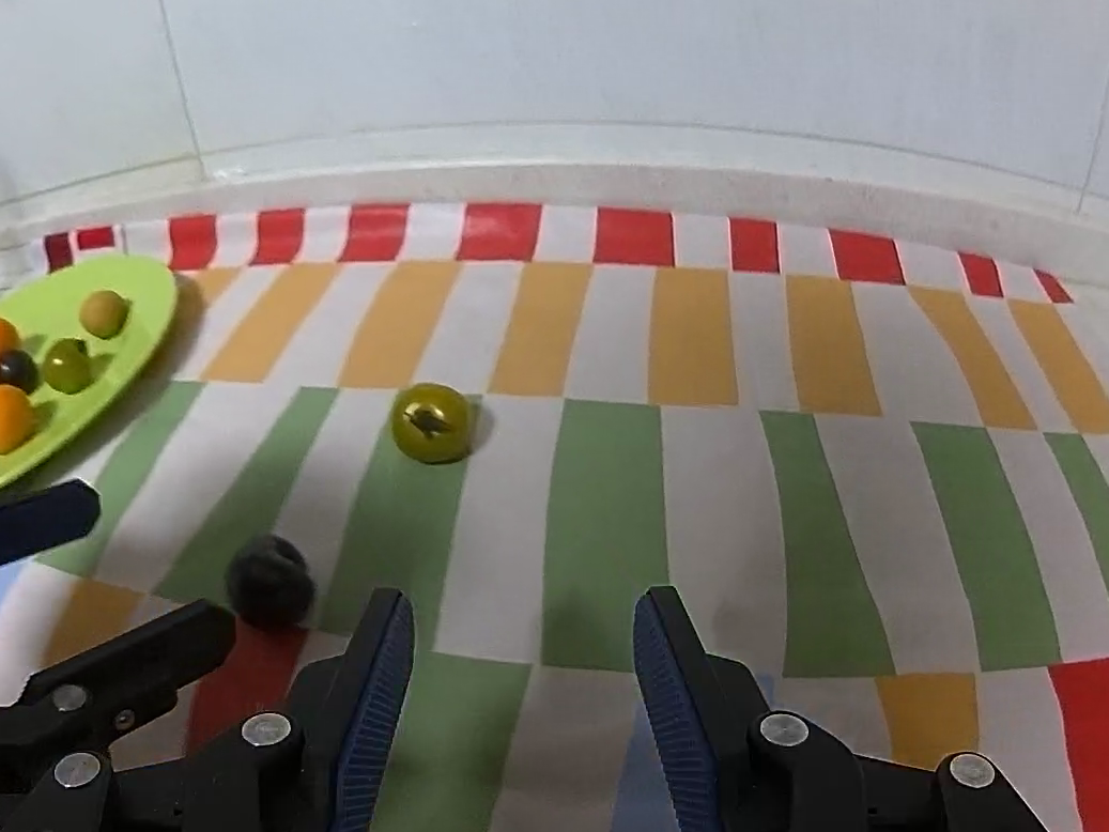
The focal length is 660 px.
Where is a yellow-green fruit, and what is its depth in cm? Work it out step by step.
Pixel: (433, 418)
Edge pixels: (390, 423), (472, 423)
Size in pixels = 472 - 390 = 82 px
Physical size ~ 2.9 cm
Depth = focal length * physical size / size in pixels = 660 * 2.9 / 82 = 23.3 cm
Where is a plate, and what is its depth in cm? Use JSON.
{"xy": [46, 307], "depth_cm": 34.5}
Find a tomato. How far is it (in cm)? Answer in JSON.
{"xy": [5, 418], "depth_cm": 24.1}
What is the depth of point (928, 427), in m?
0.238
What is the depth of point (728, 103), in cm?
31.7
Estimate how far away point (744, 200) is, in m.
0.338
